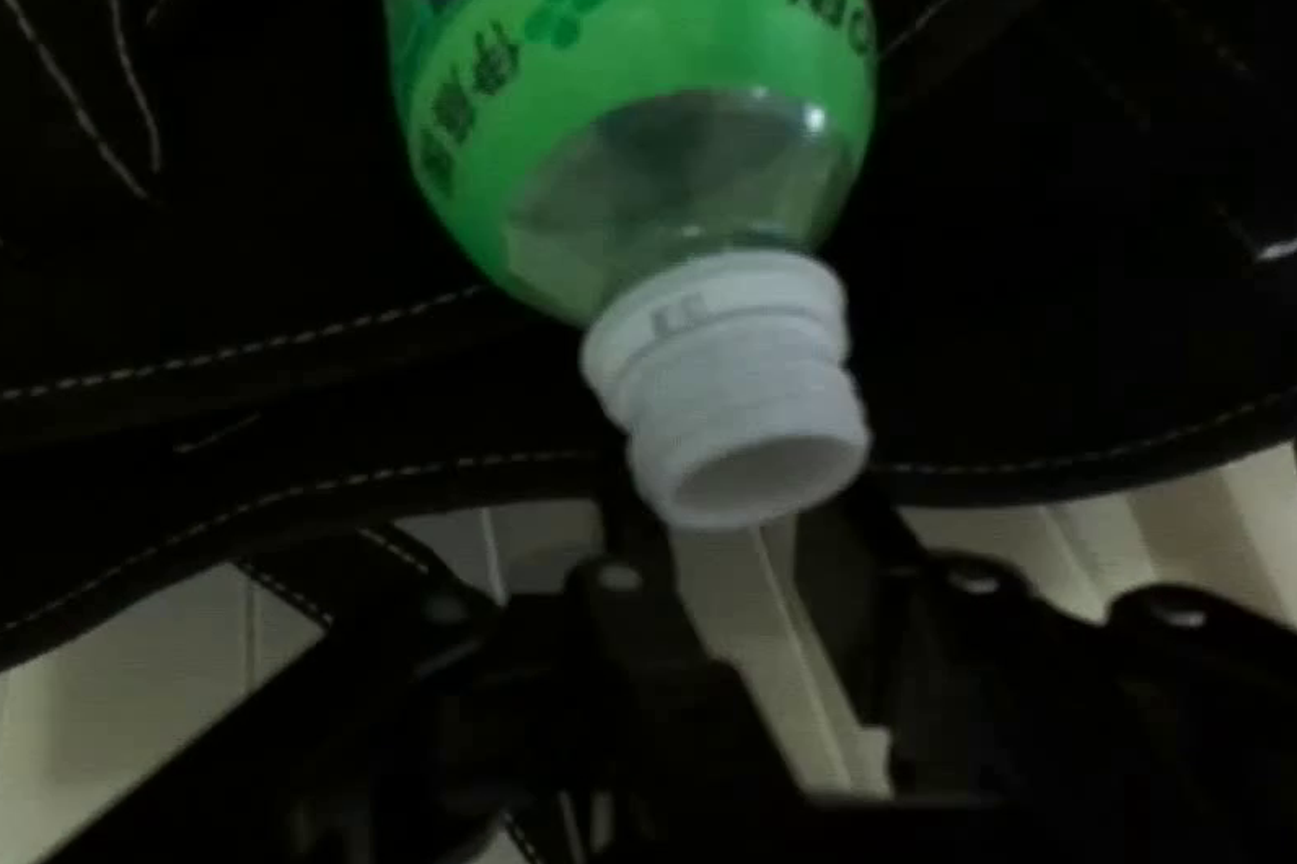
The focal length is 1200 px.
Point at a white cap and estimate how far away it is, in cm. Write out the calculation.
Pixel: (743, 387)
Edge pixels: (684, 266), (790, 515)
Size in pixels = √((790 − 684)² + (515 − 266)²) = 271 px
Real size ≈ 3.1 cm
Depth = focal length × real size ÷ size in pixels = 1200 × 3.1 ÷ 271 = 13.7 cm
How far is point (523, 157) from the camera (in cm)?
14.2
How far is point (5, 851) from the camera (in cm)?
35.2
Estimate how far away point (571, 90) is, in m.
0.137
